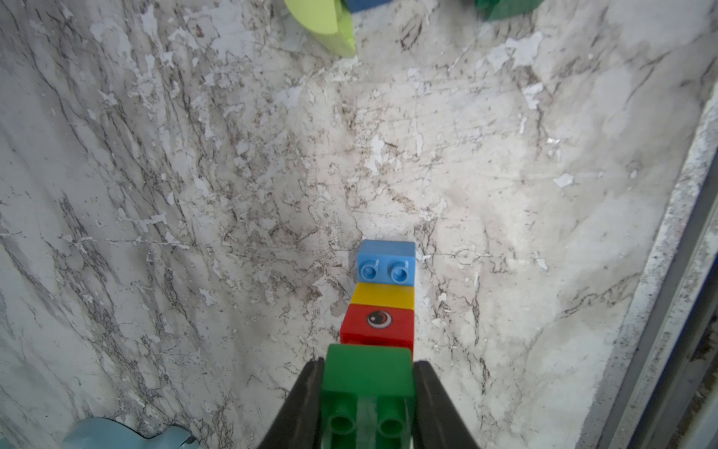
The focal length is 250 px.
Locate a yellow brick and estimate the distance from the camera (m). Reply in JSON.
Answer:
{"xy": [382, 296], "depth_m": 0.121}

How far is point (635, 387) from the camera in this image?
0.176 m

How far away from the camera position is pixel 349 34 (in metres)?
0.112

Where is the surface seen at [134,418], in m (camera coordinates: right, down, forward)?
(-0.253, 0.196, 0.278)

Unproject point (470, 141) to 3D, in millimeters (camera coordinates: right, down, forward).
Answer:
(55, -41, 127)

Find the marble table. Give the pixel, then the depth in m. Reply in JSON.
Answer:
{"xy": [195, 175], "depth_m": 0.163}

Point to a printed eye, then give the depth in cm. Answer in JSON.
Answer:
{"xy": [377, 324], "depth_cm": 10.5}

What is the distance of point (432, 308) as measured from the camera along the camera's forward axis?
16.3 cm

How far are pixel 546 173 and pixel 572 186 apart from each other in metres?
0.014

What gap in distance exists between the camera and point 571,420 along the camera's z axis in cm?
17.3

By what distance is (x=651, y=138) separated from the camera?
0.114 meters

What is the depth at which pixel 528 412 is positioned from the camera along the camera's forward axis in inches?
6.97

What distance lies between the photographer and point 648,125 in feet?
0.369

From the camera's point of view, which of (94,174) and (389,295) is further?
(94,174)

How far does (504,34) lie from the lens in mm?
111

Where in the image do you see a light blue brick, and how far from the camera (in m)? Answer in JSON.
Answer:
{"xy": [386, 260], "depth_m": 0.129}

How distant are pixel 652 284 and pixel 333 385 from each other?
20.0cm

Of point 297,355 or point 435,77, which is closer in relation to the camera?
point 435,77

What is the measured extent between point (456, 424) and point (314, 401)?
3.5cm

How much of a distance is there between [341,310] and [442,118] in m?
0.130

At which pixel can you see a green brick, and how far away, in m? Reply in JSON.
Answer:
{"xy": [367, 375], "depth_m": 0.072}

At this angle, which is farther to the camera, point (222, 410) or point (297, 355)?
point (222, 410)
